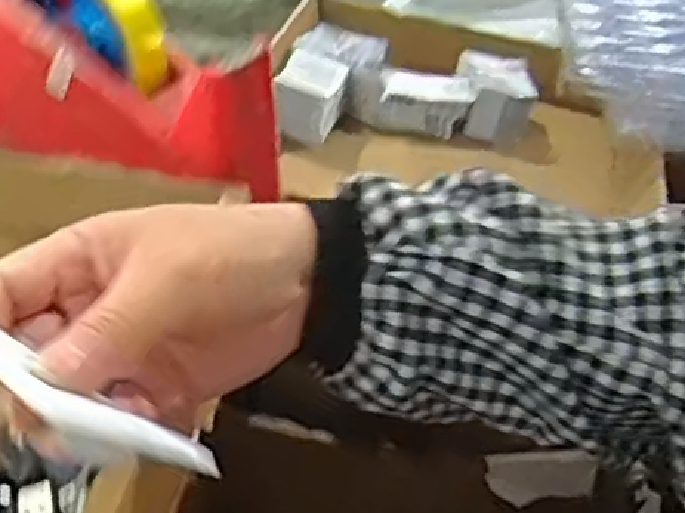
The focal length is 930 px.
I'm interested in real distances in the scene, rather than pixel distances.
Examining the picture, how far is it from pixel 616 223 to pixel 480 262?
0.075 metres

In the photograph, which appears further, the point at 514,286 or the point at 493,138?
the point at 493,138

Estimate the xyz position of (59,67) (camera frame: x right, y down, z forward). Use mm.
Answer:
(-140, -93, 468)

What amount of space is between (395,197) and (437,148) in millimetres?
574

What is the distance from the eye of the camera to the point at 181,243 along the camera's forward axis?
29.3cm

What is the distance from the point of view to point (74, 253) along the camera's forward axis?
29.8cm

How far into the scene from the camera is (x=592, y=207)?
0.943 meters

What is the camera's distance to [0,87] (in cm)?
51.5

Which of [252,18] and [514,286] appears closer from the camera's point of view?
[514,286]

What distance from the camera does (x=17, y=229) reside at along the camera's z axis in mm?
487

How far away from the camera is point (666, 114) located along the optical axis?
778mm

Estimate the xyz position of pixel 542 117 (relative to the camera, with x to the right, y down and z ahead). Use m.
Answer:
(0.203, -0.141, 0.971)

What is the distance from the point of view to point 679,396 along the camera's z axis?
1.100ft

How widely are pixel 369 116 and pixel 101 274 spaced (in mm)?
624

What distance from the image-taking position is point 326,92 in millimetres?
828

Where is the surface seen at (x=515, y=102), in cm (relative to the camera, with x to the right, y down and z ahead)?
(16.1, -14.2, 88.8)

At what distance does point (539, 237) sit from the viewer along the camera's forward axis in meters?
0.342

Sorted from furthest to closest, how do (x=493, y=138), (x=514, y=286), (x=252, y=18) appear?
1. (x=252, y=18)
2. (x=493, y=138)
3. (x=514, y=286)

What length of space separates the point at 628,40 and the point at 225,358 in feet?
2.023

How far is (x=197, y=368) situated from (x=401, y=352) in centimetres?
7.1

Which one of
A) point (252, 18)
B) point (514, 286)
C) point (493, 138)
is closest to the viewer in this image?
point (514, 286)

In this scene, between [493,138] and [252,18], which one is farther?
[252,18]

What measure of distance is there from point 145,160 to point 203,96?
6.6cm
